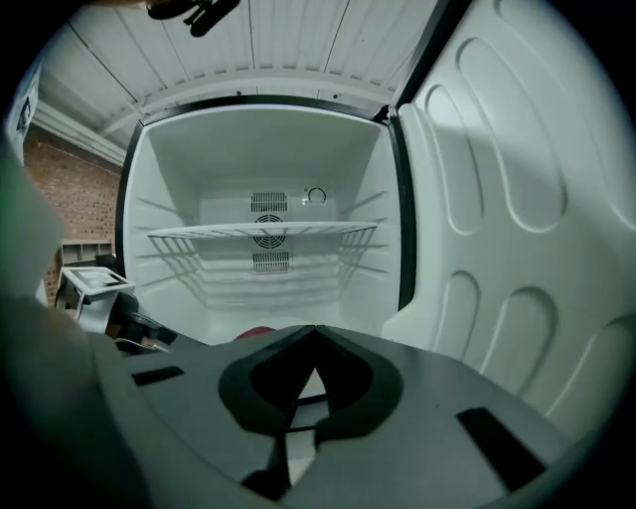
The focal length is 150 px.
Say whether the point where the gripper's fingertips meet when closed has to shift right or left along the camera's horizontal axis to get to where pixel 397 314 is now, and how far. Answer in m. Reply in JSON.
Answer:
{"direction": "right", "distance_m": 0.095}

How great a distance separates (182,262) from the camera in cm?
23.8

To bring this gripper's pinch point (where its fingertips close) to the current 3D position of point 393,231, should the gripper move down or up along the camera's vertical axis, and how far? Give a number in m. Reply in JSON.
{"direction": "up", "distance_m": 0.086}

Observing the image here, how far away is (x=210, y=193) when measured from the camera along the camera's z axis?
0.306 meters

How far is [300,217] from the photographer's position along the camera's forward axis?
1.214 feet

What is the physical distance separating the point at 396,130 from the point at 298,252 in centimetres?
31.2

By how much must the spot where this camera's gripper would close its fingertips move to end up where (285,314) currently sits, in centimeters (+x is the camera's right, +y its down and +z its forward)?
(-7.4, 10.5, 26.6)

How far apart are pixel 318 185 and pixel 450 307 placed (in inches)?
14.53

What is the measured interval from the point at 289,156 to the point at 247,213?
16.7 cm

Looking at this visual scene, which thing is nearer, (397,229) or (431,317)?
(431,317)

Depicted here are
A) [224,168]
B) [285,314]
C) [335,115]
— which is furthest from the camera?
[285,314]

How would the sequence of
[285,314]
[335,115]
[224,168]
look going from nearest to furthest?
[335,115]
[224,168]
[285,314]

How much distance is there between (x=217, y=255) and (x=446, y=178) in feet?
1.400

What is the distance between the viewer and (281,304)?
14.57 inches

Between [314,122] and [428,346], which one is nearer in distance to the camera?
[428,346]

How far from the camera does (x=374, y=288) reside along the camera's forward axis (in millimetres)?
250

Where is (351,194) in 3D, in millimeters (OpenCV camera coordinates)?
(74, -127, 303)

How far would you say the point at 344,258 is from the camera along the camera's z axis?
0.361 metres

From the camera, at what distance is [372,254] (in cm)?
25.3

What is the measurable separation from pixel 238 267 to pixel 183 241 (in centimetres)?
13.7

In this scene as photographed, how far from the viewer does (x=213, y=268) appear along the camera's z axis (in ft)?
1.061

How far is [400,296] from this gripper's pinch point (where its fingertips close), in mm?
146

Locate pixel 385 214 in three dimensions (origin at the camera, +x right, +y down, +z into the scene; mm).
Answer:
(104, -61, 214)

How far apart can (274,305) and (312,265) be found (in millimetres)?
141

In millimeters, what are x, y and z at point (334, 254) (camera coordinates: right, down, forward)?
(47, 2, 393)

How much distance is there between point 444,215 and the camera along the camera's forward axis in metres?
0.112

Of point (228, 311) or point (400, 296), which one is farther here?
point (228, 311)
